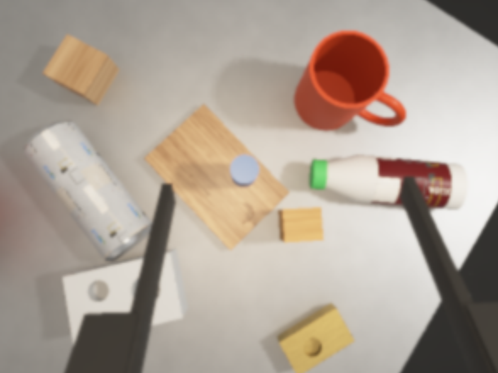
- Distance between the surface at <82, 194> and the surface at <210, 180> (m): 0.119
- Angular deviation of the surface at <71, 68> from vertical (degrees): 90
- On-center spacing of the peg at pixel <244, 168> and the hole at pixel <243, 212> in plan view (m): 0.037
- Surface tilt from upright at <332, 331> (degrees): 90
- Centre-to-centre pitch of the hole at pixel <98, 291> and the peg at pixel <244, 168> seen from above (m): 0.166
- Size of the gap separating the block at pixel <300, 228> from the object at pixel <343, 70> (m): 0.081
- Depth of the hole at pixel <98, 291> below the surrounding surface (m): 0.017
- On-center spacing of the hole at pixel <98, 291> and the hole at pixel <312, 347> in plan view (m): 0.201
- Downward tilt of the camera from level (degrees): 86
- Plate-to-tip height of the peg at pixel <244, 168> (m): 0.066
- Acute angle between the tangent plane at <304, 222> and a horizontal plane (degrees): 0
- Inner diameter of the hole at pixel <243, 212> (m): 0.020
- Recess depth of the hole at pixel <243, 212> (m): 0.007
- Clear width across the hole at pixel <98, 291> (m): 0.019
